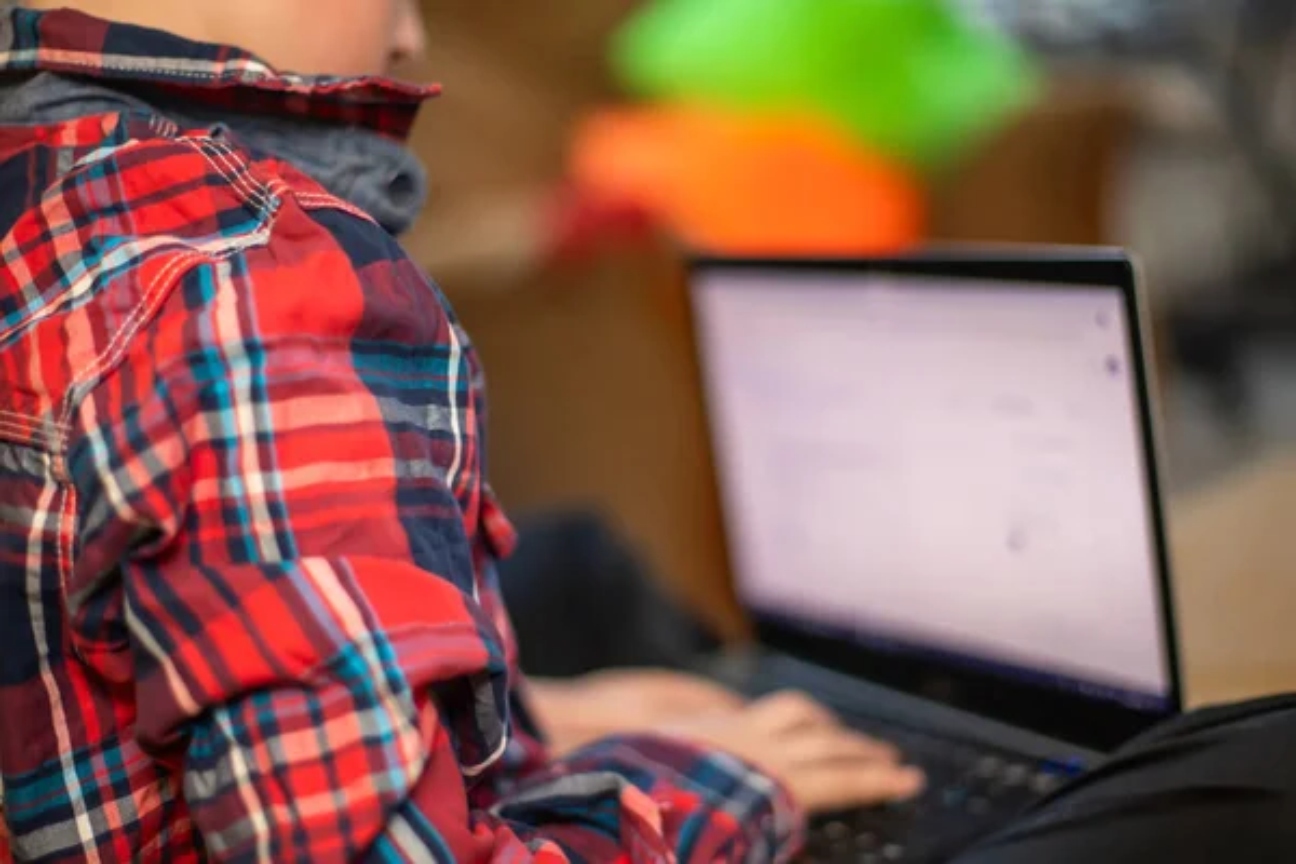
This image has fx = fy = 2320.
| the laptop screen depth | 122 cm |
| point (335, 737) distance from viewpoint | 92 cm |
| Euclidean the laptop screen at (940, 469)–point (335, 737) | 42 cm |
| farther object (point (139, 72) | point (610, 638)) | Point (610, 638) |
| point (426, 376) camera distance | 98 cm |
| Distance (point (139, 72), point (426, 376)) | 18 cm |
